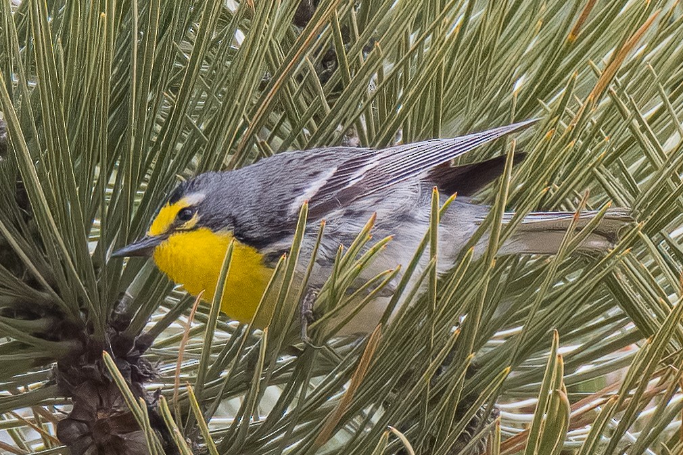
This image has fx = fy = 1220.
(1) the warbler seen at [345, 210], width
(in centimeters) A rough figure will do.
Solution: 4 centimeters
